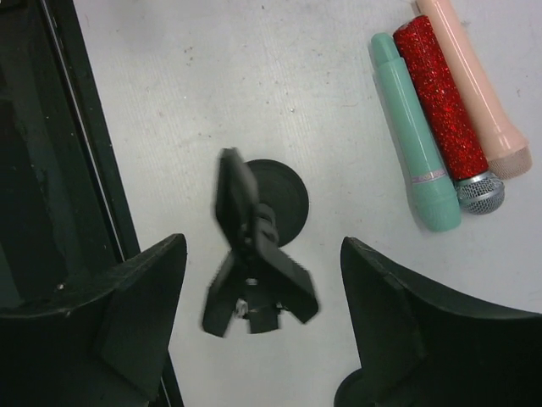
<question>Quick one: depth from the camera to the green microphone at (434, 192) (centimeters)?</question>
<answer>The depth is 36.9 cm.</answer>
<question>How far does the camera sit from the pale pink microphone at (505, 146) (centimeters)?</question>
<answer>It's about 36.0 cm away.</answer>
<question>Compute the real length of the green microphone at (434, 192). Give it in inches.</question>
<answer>Estimated 9.1 in.</answer>
